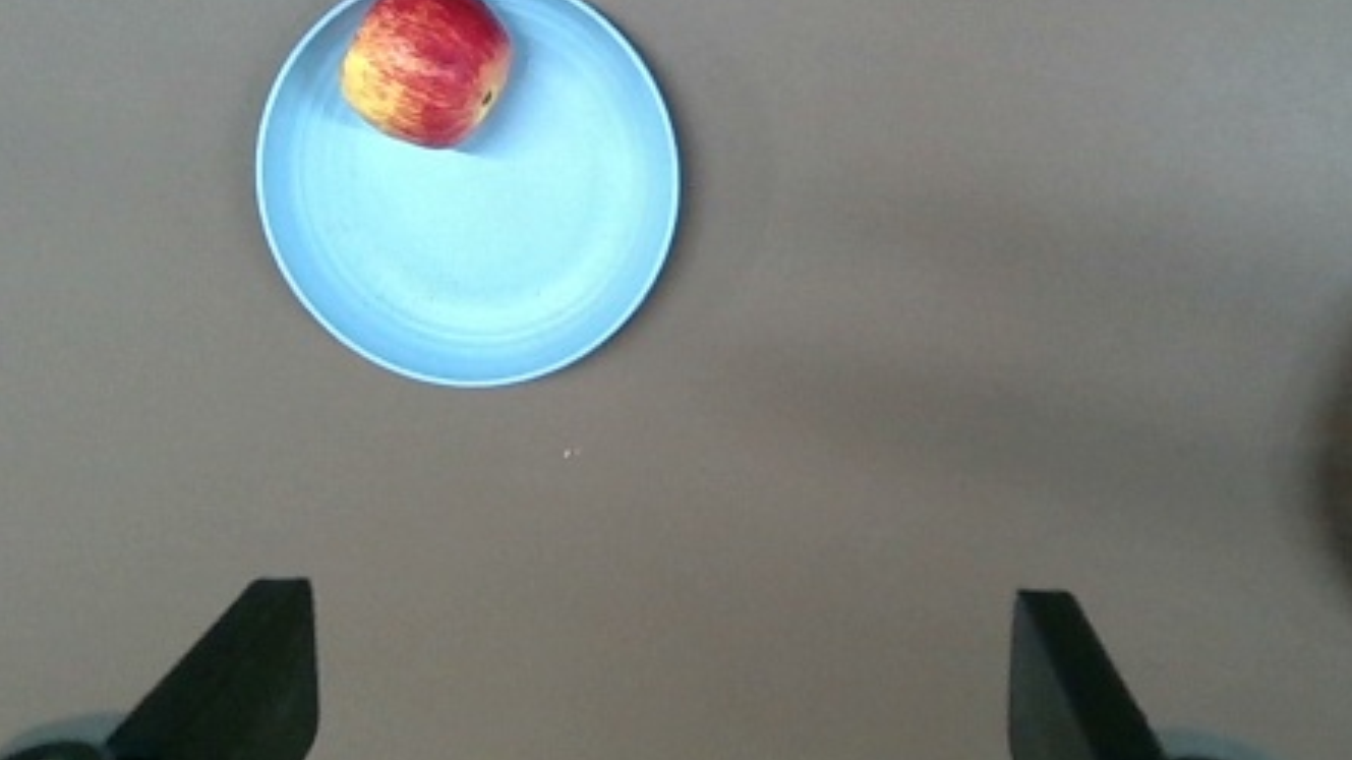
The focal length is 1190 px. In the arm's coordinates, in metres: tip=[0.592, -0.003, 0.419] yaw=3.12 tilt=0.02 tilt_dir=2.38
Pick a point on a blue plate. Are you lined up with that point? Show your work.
Blue plate: pixel (486, 245)
Going straight down, the gripper lands at: (708, 251)
Offset right in the image ≈ -0.108 m
Offset up in the image ≈ 0.006 m
Image right, in the arm's axes = (cos(yaw), sin(yaw)) = (cos(3.12), sin(3.12)) = (-1.000, 0.022)
Image up, in the arm's axes = (-sin(yaw), cos(yaw)) = (-0.022, -1.000)
Move = offset right · image right + offset up · image up = -0.108 · (-1.000, 0.022) + 0.006 · (-0.022, -1.000) = (0.108, -0.008) m
Target = tip + move = (0.592, -0.003) + (0.108, -0.008) = (0.700, -0.011) m
Distance to move = √(0.108² + (-0.008)²) = 0.108 m
Lined up (within 0.02 m)? 0.108 ≥ 0.02, so no
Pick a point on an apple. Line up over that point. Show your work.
Apple: pixel (428, 59)
Going straight down, the gripper lands at: (708, 251)
Offset right in the image ≈ -0.116 m
Offset up in the image ≈ 0.095 m
Image right, in the arm's axes = (cos(yaw), sin(yaw)) = (cos(3.12), sin(3.12)) = (-1.000, 0.022)
Image up, in the arm's axes = (-sin(yaw), cos(yaw)) = (-0.022, -1.000)
Move = offset right · image right + offset up · image up = -0.116 · (-1.000, 0.022) + 0.095 · (-0.022, -1.000) = (0.114, -0.098) m
Target = tip + move = (0.592, -0.003) + (0.114, -0.098) = (0.706, -0.101) m
Distance to move = √(0.114² + (-0.098)²) = 0.150 m
Lined up before moving (within 0.02 m)? 0.150 ≥ 0.02, so no
